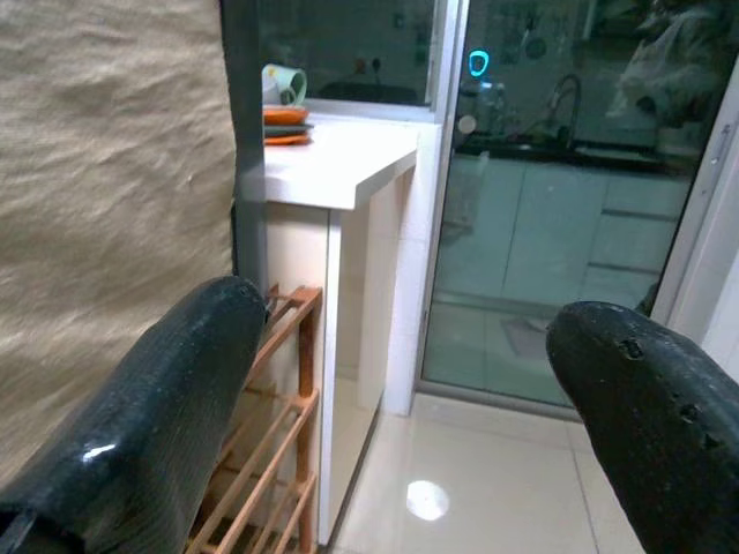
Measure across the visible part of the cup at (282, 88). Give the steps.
Actual size ≈ 6.4 cm
Edge pixels: (280, 101), (287, 67)
Size in the image = sqrt((287 - 280)^2 + (101 - 67)^2) = 35 px
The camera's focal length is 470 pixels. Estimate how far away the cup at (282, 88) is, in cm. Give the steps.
Depth = focal length * actual size / size in the image = 470 * 6.4 / 35 = 85.9 cm
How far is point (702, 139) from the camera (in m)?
1.01
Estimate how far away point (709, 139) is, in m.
0.99
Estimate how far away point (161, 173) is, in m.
0.32
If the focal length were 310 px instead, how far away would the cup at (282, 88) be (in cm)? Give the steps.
Depth = focal length * actual size / size in the image = 310 * 6.4 / 35 = 56.7 cm
